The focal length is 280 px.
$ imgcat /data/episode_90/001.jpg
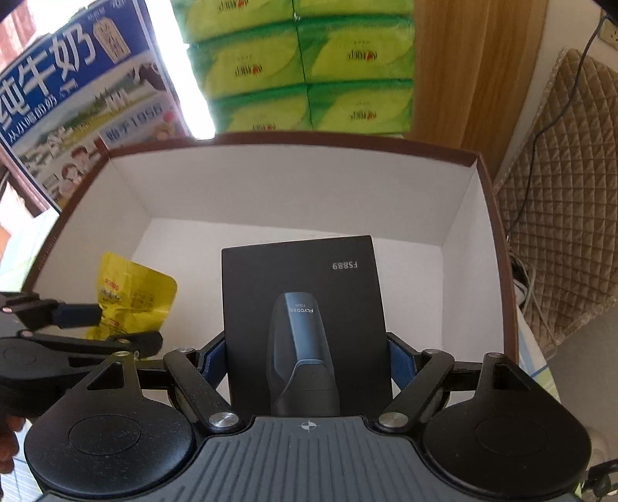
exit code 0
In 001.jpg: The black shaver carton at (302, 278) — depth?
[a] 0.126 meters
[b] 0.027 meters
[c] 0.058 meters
[a]
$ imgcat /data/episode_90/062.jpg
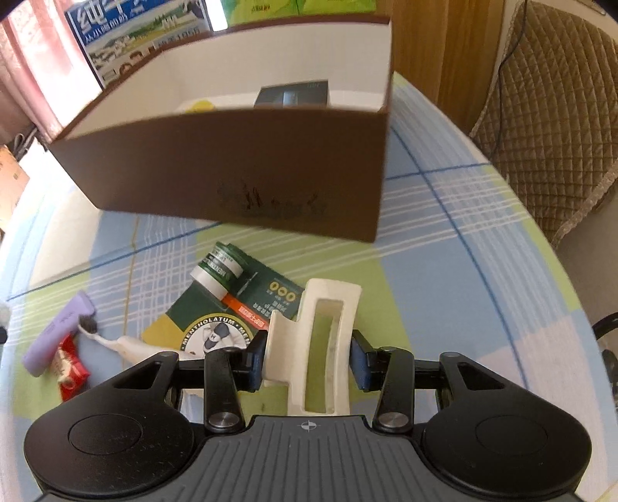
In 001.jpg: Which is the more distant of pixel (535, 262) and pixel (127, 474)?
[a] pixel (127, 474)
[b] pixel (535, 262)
[b]
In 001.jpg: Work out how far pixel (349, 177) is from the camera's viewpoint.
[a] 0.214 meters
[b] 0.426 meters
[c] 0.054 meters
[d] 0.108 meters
[a]
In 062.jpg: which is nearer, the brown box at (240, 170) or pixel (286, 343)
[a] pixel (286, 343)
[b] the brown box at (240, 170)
[a]
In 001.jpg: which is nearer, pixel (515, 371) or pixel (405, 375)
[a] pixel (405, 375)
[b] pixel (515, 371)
[b]
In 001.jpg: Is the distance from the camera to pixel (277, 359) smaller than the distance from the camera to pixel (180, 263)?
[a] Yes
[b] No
[a]
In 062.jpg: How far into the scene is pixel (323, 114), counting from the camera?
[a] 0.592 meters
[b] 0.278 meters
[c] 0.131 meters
[c]
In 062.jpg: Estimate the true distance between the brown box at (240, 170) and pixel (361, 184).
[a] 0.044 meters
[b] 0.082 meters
[b]
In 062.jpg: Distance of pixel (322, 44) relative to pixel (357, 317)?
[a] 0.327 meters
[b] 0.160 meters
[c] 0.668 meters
[a]
